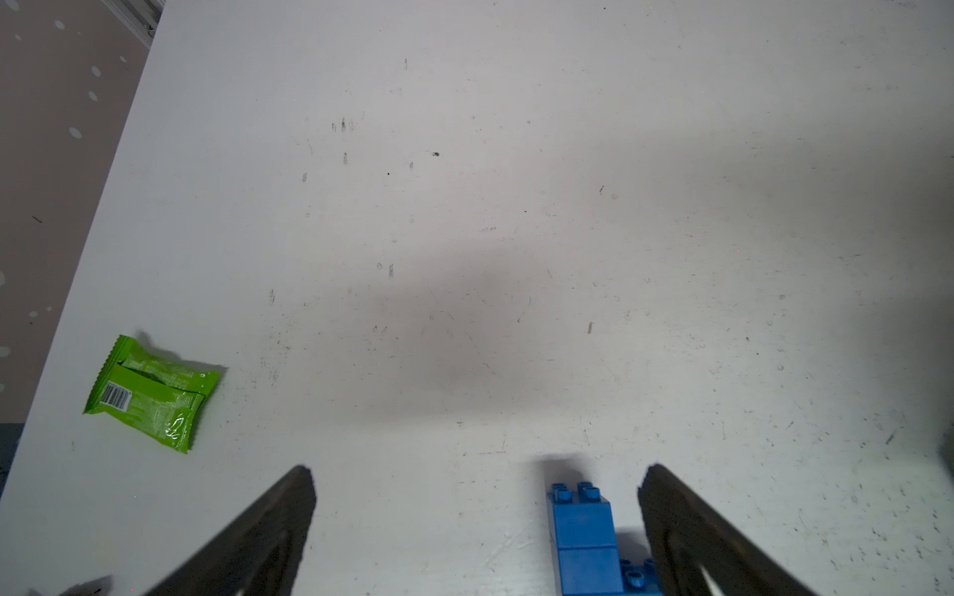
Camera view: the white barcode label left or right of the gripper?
Left

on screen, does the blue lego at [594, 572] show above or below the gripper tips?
Below

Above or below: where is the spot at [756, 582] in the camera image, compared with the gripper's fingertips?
Below

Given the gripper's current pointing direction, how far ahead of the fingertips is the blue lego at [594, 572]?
3.1 cm

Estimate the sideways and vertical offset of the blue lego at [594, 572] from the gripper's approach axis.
Right: 6.2 cm, down: 11.2 cm

